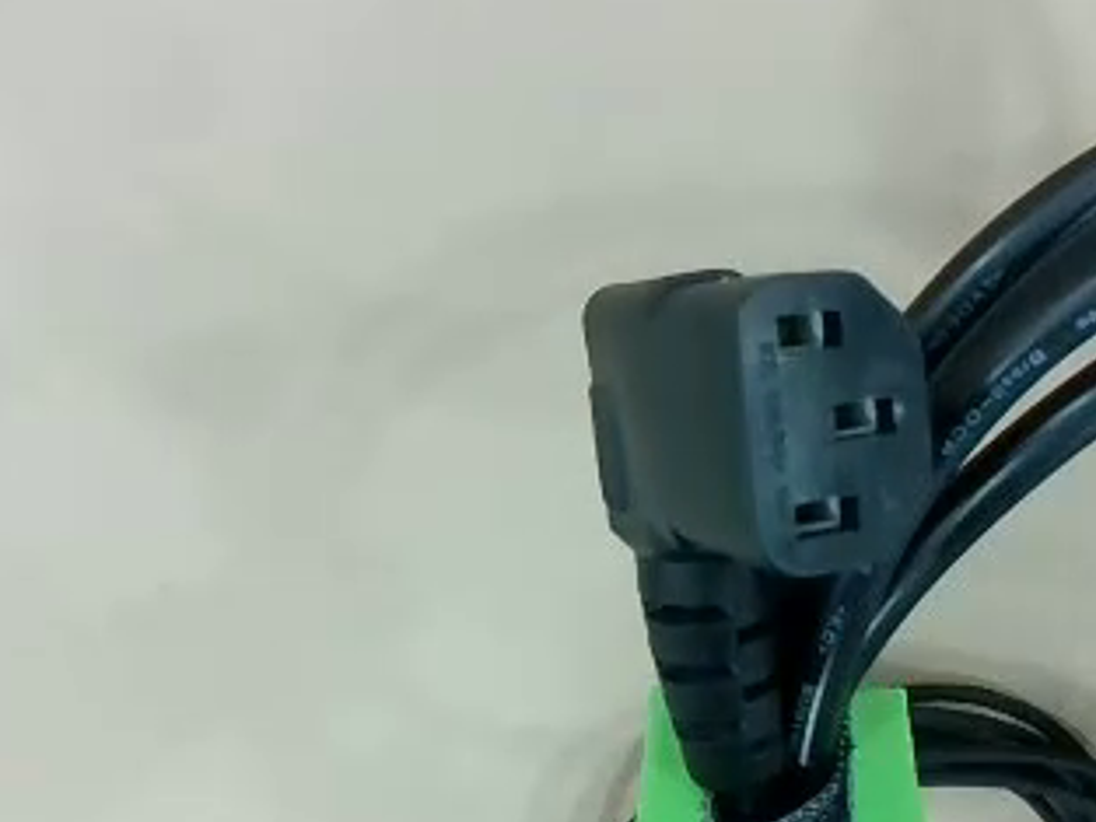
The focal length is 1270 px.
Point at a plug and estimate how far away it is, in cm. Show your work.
Location: (761, 404)
Edge pixels: (759, 278), (759, 568)
Size in pixels = 568 - 278 = 290 px
Real size ≈ 2.2 cm
Distance = focal length × real size / size in pixels = 1270 × 2.2 / 290 = 9.6 cm
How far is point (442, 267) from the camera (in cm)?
24.6
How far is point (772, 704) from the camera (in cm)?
12.8
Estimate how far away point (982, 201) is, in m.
0.244
